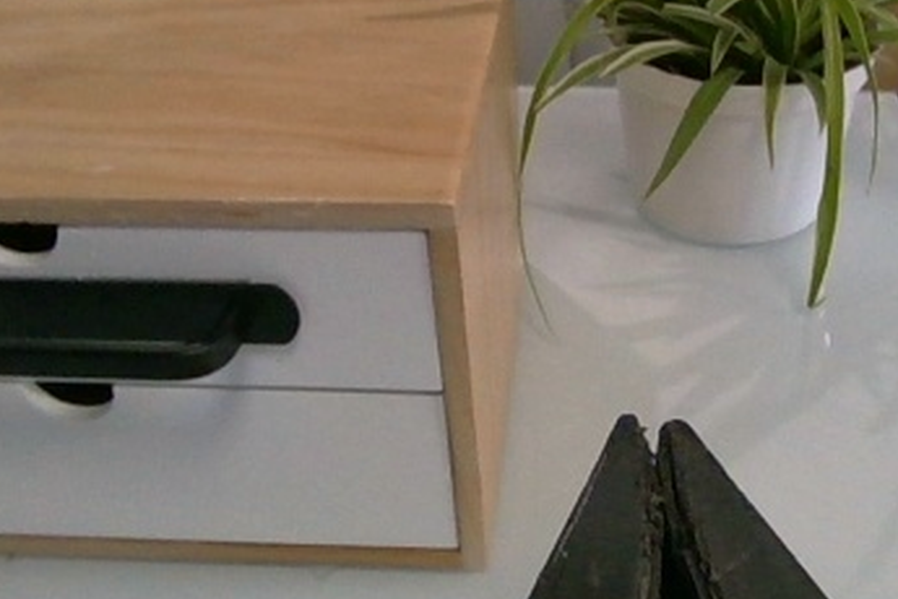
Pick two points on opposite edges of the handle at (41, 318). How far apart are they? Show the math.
True size ≈ 3.8 cm
Opposite edges: (40, 378), (42, 282)
Size in pixels = √((42 - 40)² + (378 - 282)²) = 96 px
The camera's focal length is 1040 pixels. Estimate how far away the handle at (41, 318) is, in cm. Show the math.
Distance from the camera = focal length × true size / size in pixels = 1040 × 3.8 / 96 = 41.2 cm
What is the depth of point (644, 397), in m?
0.60
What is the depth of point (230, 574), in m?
0.49
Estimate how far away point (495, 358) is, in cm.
50.3
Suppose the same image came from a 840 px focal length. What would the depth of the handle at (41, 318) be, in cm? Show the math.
Distance from the camera = focal length × true size / size in pixels = 840 × 3.8 / 96 = 33.2 cm
